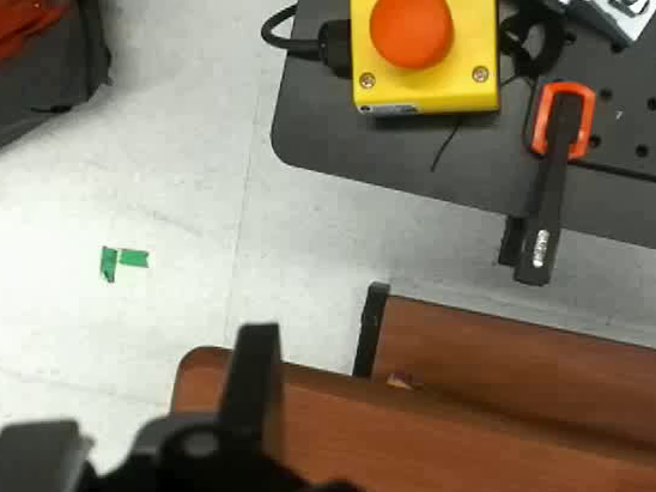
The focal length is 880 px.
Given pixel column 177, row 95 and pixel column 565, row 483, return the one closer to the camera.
Pixel column 565, row 483 is closer.

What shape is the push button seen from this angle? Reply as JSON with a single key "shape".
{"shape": "round"}

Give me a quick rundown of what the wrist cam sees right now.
The view looks down at a pale floor with a dark tabletop at the upper right and brown wood-look furniture along the bottom. On the dark top there's a yellow box with a big red button, plus a black and orange clamp at its edge. Two bits of green tape are on the floor at left, and dark, blurry gripper parts show at the lower left.

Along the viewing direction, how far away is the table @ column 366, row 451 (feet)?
I'd estimate 1.5 feet.

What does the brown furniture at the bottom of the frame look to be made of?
It looks like wood or a wood-look laminate.

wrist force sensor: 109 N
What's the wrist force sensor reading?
109 N

